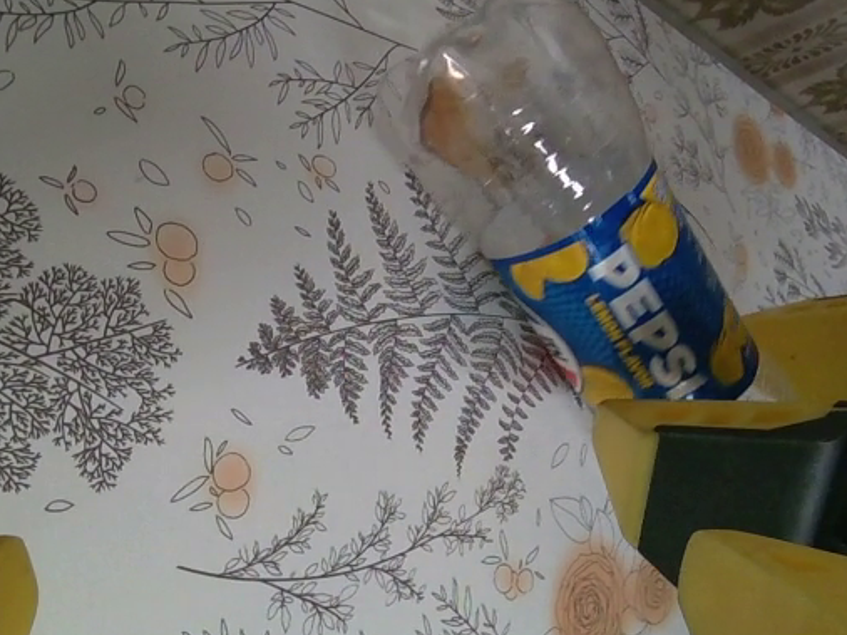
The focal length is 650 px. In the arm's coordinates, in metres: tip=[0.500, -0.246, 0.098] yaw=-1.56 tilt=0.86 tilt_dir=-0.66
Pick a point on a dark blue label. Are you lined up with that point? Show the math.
Dark blue label: at (626, 290)
Where the gripper would land if lowered straight down: (168, 520)
Gap right in the picture: about 0.114 m
Gap up in the picture: about 0.059 m
Picture right, in the arm's axes = (cos(yaw), sin(yaw)) = (cos(-1.56), sin(-1.56)) = (0.011, -1.000)
Picture up, in the arm's axes = (-sin(yaw), cos(yaw)) = (1.000, 0.011)
Move = gap right * picture right + gap up * picture up = 0.114 * (0.011, -1.000) + 0.059 * (1.000, 0.011) = (0.060, -0.113) m
Target = tip + move = (0.500, -0.246) + (0.060, -0.113) = (0.560, -0.359) m
Distance to move = sqrt(0.060^2 + (-0.113)^2) = 0.128 m
Lined up (within 0.02 m)? 0.128 >= 0.02, so no
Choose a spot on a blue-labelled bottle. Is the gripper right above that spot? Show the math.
Blue-labelled bottle: at (514, 116)
Where the gripper would land if lowered straight down: (168, 520)
Gap right in the picture: about 0.074 m
Gap up in the picture: about 0.103 m
Picture right, in the arm's axes = (cos(yaw), sin(yaw)) = (cos(-1.56), sin(-1.56)) = (0.011, -1.000)
Picture up, in the arm's axes = (-sin(yaw), cos(yaw)) = (1.000, 0.011)
Move = gap right * picture right + gap up * picture up = 0.074 * (0.011, -1.000) + 0.103 * (1.000, 0.011) = (0.104, -0.073) m
Target = tip + move = (0.500, -0.246) + (0.104, -0.073) = (0.604, -0.319) m
Distance to move = sqrt(0.104^2 + (-0.073)^2) = 0.127 m
Lined up (within 0.02 m)? 0.127 >= 0.02, so no
